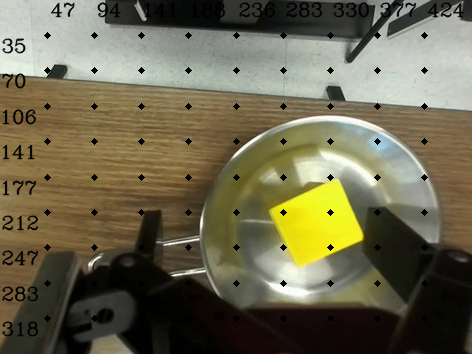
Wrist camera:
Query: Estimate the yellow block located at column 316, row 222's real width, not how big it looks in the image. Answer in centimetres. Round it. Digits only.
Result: 4
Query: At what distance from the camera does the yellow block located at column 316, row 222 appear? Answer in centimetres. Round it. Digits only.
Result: 21
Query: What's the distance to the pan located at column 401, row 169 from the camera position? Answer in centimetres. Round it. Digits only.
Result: 22
